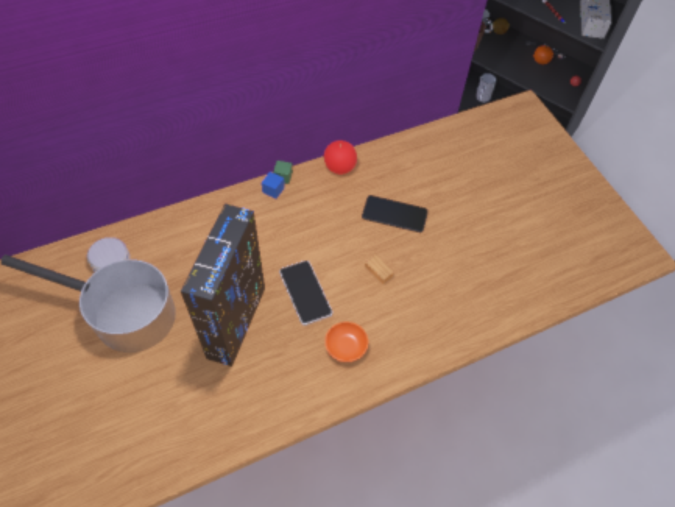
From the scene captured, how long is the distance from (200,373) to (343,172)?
0.59m

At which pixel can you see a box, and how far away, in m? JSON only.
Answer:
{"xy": [225, 284], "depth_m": 1.094}

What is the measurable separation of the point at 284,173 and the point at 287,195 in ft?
0.17

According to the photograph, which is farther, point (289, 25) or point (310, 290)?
point (289, 25)

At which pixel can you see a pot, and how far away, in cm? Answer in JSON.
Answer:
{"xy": [117, 301], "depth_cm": 135.7}

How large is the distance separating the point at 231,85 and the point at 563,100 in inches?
55.57

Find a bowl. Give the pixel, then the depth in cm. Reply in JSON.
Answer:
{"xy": [346, 342], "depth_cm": 131.9}

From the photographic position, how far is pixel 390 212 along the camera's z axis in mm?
1503

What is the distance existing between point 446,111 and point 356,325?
1138 millimetres

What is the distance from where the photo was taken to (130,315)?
1.34 meters

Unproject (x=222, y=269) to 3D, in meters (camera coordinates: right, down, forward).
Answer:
(-0.198, 0.027, 1.078)

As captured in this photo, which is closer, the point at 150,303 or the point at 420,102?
the point at 150,303

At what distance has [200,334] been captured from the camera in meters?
1.19

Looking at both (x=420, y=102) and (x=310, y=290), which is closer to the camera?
(x=310, y=290)

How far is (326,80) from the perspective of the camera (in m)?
1.82

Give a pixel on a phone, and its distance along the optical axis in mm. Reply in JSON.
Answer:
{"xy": [306, 292], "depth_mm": 1377}

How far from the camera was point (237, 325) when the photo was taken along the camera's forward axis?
1.24 meters

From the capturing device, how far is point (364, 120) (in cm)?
203.7

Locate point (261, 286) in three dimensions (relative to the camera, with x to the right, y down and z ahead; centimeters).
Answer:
(-16.4, 7.1, 134.5)

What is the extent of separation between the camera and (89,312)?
50.97 inches

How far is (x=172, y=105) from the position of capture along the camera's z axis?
1.66 m
